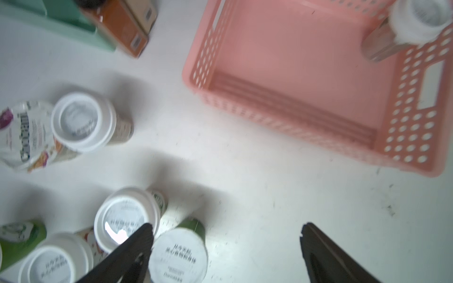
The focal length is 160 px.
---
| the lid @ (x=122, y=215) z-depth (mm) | 190 |
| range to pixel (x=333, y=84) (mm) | 285 |
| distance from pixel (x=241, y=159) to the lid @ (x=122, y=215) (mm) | 178 |
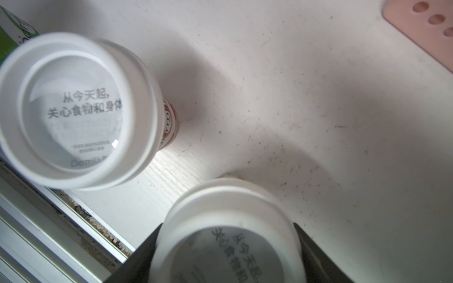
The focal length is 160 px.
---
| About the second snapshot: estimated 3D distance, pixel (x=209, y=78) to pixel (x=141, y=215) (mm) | 133 |
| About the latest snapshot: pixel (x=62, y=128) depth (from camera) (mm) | 78 |
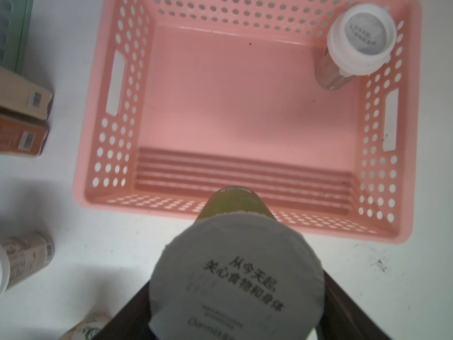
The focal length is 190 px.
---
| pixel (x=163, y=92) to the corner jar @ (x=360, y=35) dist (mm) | 250 |
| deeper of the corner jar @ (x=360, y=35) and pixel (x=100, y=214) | pixel (x=100, y=214) |
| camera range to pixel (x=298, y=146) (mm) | 269 |
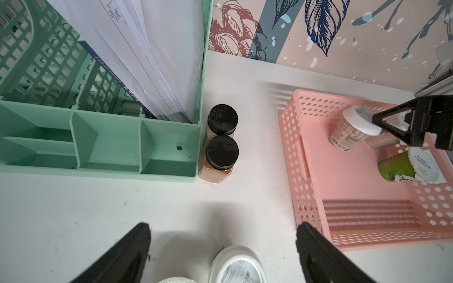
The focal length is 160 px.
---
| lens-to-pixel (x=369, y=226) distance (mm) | 324 |
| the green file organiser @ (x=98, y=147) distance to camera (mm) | 247 |
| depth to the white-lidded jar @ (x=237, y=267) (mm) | 189 |
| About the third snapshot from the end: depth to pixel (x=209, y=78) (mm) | 141 |
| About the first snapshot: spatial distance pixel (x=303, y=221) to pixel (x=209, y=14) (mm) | 320 |
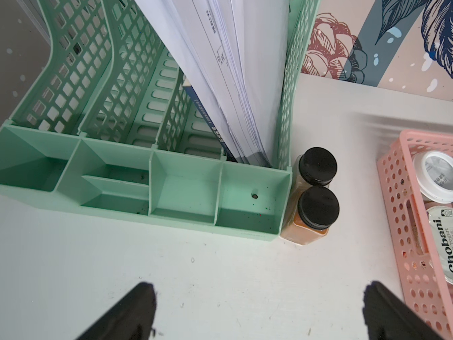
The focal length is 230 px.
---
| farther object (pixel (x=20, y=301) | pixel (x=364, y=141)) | pixel (x=364, y=141) |
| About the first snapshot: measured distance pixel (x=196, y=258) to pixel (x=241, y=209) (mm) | 98 |
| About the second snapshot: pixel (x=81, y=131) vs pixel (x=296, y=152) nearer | pixel (x=81, y=131) |
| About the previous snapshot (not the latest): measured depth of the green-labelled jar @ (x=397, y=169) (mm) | 342 |
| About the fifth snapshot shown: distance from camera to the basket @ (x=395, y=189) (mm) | 304 |
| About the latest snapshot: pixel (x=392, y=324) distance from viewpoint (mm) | 70 |
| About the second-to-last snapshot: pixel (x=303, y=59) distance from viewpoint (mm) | 459 |
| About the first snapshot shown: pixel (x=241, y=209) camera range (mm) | 264 |
